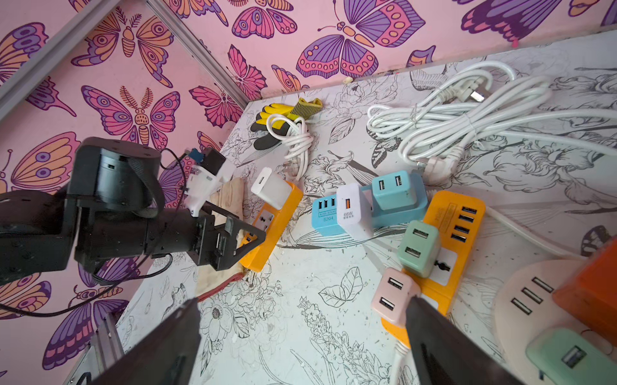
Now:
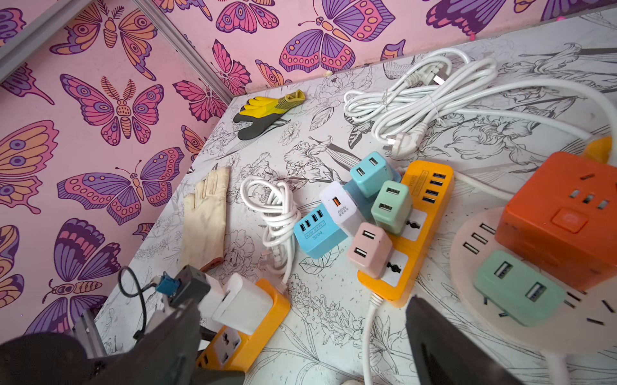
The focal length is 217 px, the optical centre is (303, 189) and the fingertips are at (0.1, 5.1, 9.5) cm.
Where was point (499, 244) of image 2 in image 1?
[558, 307]
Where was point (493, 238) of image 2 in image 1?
[550, 297]
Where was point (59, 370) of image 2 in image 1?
out of view
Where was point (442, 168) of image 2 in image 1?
[472, 202]
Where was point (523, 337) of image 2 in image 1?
out of view
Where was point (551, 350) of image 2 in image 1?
out of view
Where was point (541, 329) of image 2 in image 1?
out of view
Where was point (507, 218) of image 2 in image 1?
[580, 292]
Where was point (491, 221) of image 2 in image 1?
[547, 277]
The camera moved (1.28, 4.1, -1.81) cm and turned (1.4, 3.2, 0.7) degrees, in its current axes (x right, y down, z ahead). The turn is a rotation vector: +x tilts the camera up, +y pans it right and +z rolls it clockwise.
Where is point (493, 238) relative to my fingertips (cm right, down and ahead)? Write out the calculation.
In image 1: (550, 297)
Lens distortion: small
With the camera's turn undone = (550, 297) rotated by (-1.4, -3.2, -0.7) degrees = (528, 294)
Disparity in y = 294 - 238 = 56 px
Pixels from centre = 294 - 189 = 105 px
Depth = (focal length * move down - pixels from centre * move ahead) / disparity = (217 * 4.1 - 105 * (-1.81)) / 56 = (889.7 - (-190.05)) / 56 = 1079.75 / 56 = 19.3 cm
Right of the camera: about 17.0 cm
Down from the camera: about 4.1 cm
Offset = (right, down, depth) - fingertips = (17.0, 4.1, 19.3) - (0.1, 5.1, 9.5) = (16.9, -1.0, 9.8) cm
Between the fingers? no
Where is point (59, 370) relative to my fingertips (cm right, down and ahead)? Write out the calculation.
In image 1: out of view, so can't triangulate
Depth: about 12.5 cm
Right of the camera: about -14.1 cm
Down from the camera: about 9.8 cm
Offset = (right, down, depth) - fingertips = (-14.1, 9.8, 12.5) - (0.1, 5.1, 9.5) = (-14.2, 4.7, 3.0) cm
Between the fingers? no
